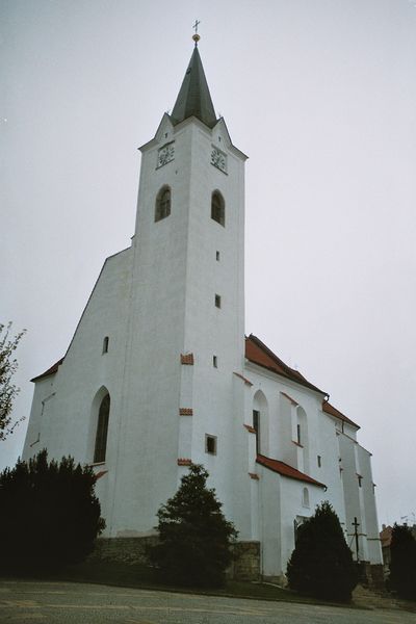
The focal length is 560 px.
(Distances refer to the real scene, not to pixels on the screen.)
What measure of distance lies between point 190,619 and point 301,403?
2535cm

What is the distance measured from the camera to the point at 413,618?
661 inches

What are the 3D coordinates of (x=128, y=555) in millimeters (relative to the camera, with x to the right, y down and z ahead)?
(-3306, 10133, 23312)

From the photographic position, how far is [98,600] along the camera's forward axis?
1130 centimetres

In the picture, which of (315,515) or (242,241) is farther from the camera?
(242,241)

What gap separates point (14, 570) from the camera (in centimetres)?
1744

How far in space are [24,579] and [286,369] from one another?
2354 cm

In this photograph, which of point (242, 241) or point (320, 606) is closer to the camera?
point (320, 606)

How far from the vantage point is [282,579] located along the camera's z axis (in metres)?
23.5

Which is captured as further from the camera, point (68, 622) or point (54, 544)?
point (54, 544)

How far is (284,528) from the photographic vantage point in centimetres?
2472

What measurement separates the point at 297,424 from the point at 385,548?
40.0 meters

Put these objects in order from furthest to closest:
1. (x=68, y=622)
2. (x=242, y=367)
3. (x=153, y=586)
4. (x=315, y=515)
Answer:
(x=242, y=367) → (x=315, y=515) → (x=153, y=586) → (x=68, y=622)

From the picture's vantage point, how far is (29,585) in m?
13.8

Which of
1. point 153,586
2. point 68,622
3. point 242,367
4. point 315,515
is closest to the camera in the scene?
point 68,622

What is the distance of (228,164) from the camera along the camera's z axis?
34.1m

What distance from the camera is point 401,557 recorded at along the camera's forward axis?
2483cm

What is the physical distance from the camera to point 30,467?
19.8m

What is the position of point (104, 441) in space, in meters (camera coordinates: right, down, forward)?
(-5.15, 6.44, 27.92)

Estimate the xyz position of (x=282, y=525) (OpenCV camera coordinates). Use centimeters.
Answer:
(327, 940, 2467)

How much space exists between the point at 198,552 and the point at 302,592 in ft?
17.5

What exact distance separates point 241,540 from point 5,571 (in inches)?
434

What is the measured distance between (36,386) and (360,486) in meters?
21.8
